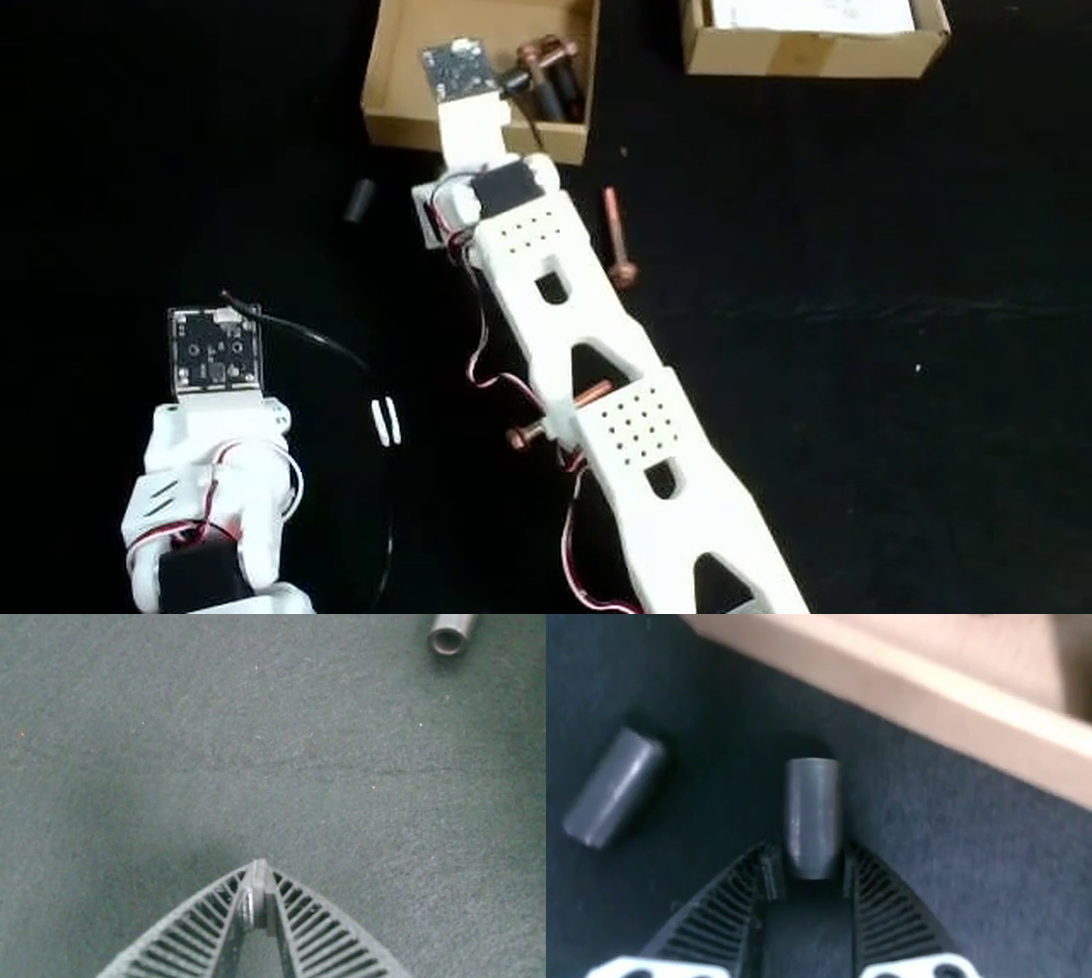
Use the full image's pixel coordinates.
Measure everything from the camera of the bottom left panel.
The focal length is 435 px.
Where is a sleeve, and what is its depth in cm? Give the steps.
Location: (456, 627)
Opposite edges: (435, 615), (472, 628)
Apparent size = √((472 − 435)² + (628 − 615)²) = 39 px
Actual size ≈ 1.6 cm
Depth = focal length × actual size ÷ apparent size = 435 × 1.6 ÷ 39 = 17.8 cm
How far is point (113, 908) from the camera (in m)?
0.171
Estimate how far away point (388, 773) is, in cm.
17.6
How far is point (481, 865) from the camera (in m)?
0.158
